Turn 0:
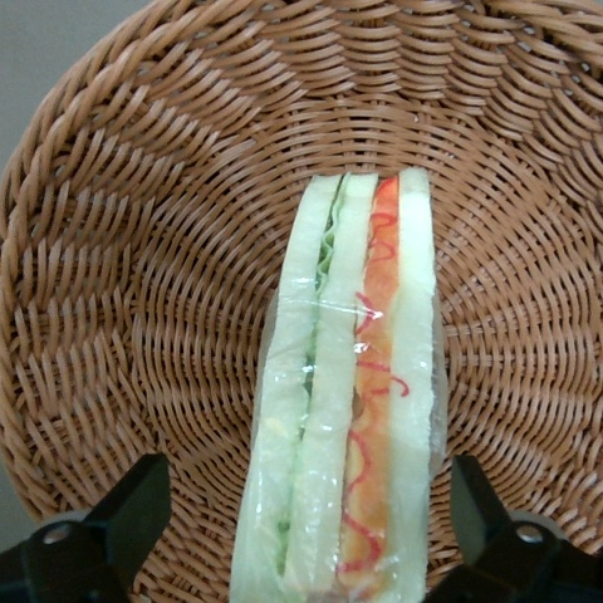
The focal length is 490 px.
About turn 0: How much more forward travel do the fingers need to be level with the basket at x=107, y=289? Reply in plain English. 60 millimetres ahead.
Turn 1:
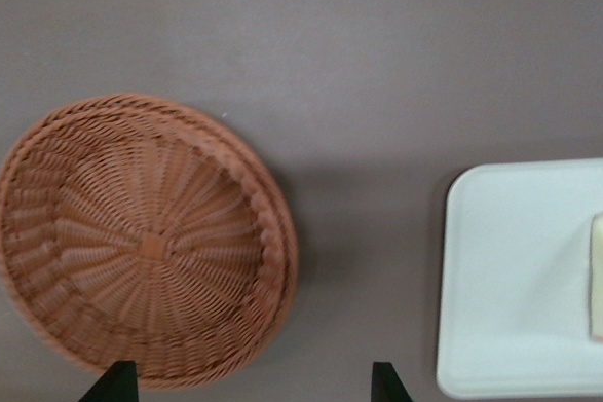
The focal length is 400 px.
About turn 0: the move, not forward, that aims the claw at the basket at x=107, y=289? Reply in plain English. About 95 millimetres to the left and 51 millimetres up.
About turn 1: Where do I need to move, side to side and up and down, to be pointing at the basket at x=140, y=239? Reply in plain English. Slide 138 millimetres to the left and 11 millimetres up.
